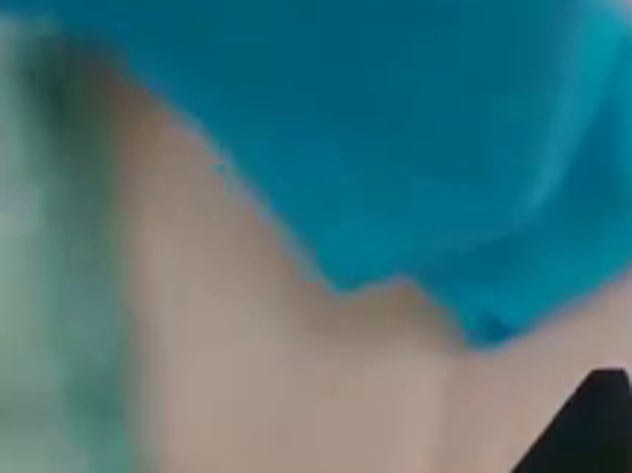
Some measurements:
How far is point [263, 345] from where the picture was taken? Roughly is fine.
Point [263, 345] has a depth from the camera of 31 cm.
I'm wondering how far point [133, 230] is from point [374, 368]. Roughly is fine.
From point [374, 368] to point [133, 230] it is 9 cm.
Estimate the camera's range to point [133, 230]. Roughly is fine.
The image puts point [133, 230] at a depth of 32 cm.
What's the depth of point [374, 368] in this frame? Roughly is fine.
In camera coordinates, point [374, 368] has a depth of 30 cm.
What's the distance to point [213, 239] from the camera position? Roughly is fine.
Point [213, 239] appears at a camera distance of 32 cm.
